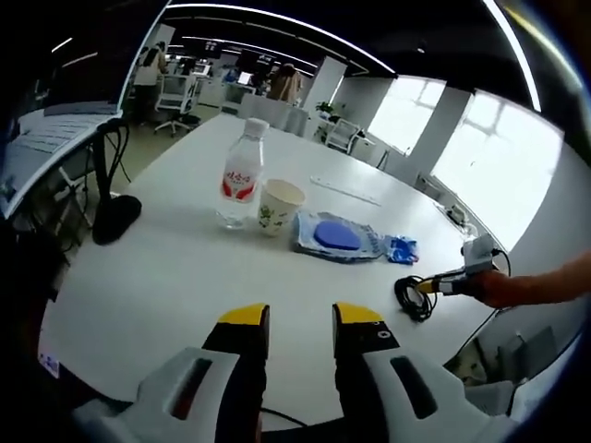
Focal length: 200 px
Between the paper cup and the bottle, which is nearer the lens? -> the bottle
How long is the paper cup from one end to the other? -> 9.4 centimeters
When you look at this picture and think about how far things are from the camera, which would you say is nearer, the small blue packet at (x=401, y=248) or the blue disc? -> the blue disc
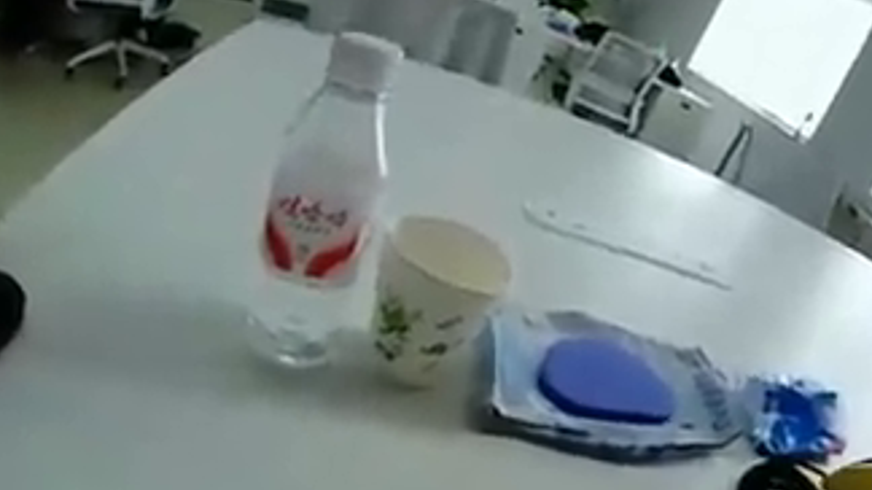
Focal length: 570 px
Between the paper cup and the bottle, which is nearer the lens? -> the bottle
